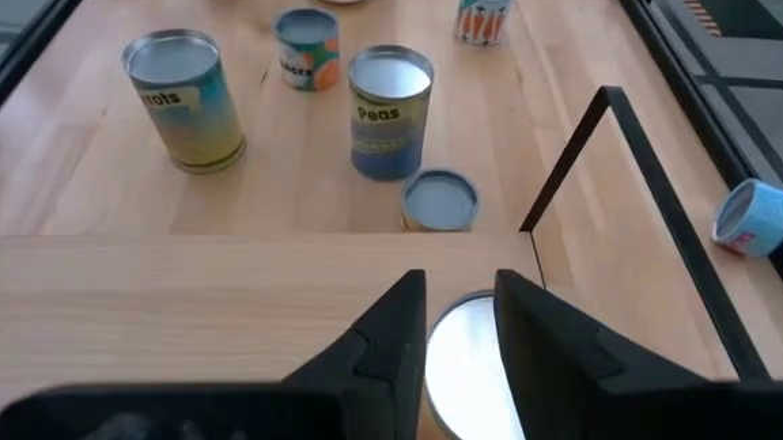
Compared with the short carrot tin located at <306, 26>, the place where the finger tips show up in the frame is lower.
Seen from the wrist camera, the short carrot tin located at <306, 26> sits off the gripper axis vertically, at 7.9 cm up.
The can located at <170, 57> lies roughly 33.0 cm from the fingertips.
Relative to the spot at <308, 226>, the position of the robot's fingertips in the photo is lower.
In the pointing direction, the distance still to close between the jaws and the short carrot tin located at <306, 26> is 37.9 cm.
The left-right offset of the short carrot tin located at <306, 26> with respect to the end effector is 12.5 cm left.
